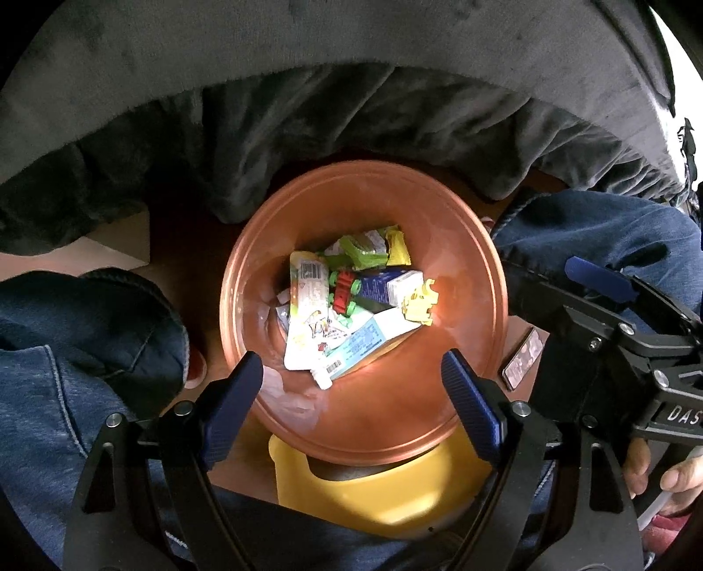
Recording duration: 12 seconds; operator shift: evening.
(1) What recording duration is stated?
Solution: 12 seconds
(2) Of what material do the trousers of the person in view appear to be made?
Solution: Blue denim
(3) Which sits closer to the camera, the white pouch at 307,325 or the small foil pack at 522,358, in this frame?
Solution: the white pouch
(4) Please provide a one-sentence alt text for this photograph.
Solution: A gripper is positioned above a round container holding assorted small items, with a person's legs on either side.
(5) If I drew a straight line from the spot at 444,231 to the small foil pack at 522,358, how long would it be? No need to be exact.
Solution: 467 millimeters
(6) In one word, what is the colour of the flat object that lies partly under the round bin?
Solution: Yellow
